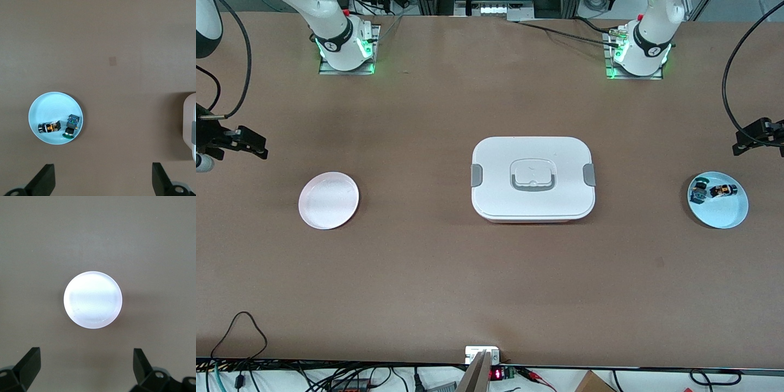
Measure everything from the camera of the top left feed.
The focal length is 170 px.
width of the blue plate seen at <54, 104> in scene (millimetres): 186
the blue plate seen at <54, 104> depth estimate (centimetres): 56.6
